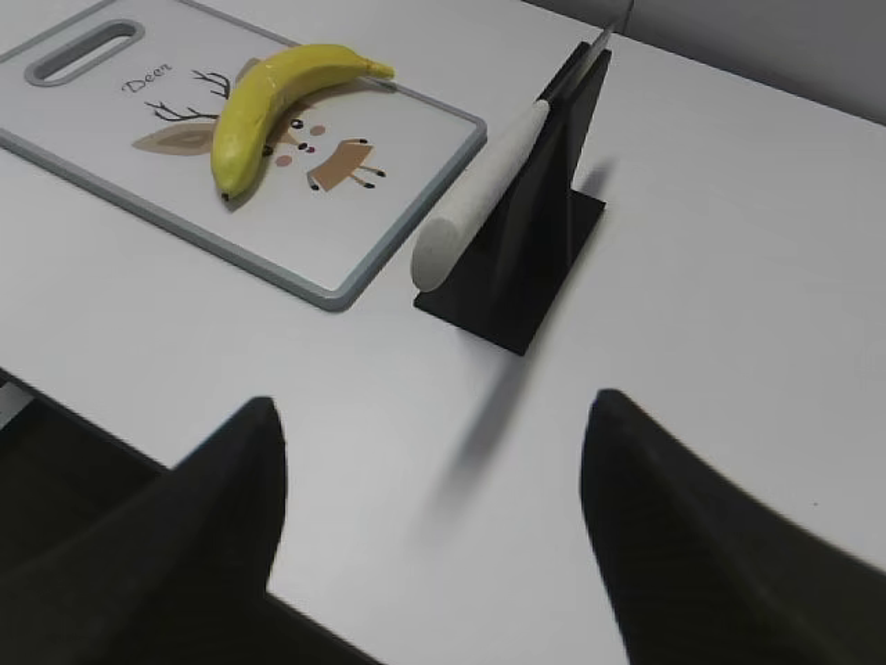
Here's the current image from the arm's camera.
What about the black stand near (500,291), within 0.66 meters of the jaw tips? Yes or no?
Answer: yes
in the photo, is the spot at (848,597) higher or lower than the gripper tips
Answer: lower
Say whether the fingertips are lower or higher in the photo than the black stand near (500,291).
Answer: lower
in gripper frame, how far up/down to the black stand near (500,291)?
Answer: down by 0.088 meters
